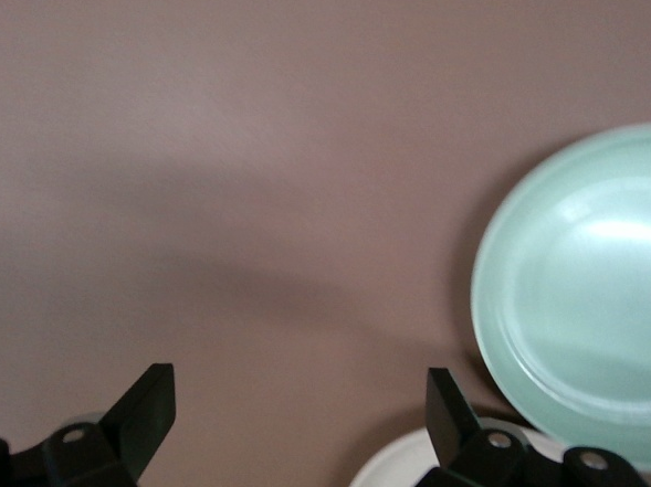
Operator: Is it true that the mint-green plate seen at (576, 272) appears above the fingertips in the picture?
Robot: Yes.
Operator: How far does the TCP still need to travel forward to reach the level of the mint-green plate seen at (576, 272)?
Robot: 10.2 cm from the fingertips.
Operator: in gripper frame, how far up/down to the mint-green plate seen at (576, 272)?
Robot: Move 2.5 cm up.
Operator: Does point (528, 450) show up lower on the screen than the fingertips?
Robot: Yes.
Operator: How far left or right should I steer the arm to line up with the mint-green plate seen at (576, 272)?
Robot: Looks like 16.4 cm to the right.
